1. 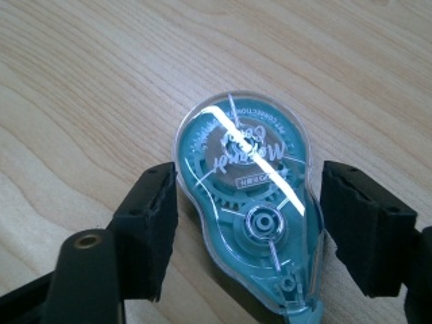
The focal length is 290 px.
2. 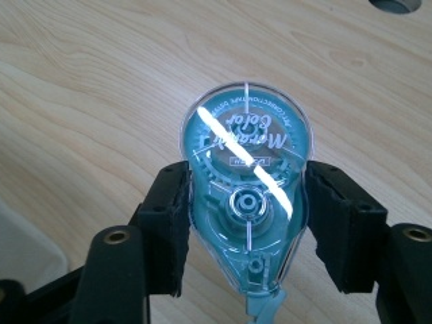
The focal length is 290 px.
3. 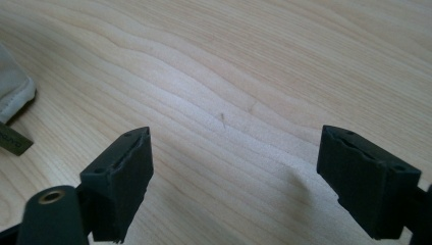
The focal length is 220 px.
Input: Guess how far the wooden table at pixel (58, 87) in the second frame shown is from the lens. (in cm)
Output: 23.6 cm or so.
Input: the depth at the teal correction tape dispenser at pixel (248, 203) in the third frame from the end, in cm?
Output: Close to 10.1 cm.
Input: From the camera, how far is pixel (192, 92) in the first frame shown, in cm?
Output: Maybe 13.4 cm.
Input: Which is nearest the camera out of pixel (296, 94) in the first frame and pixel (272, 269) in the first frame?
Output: Pixel (272, 269) in the first frame is closer.
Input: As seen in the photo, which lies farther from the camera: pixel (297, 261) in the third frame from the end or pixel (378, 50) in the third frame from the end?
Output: Pixel (378, 50) in the third frame from the end sits farther back.
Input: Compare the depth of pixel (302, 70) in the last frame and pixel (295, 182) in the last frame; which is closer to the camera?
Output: Should be pixel (295, 182) in the last frame.
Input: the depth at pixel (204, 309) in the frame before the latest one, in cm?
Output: Somewhere near 15.8 cm.
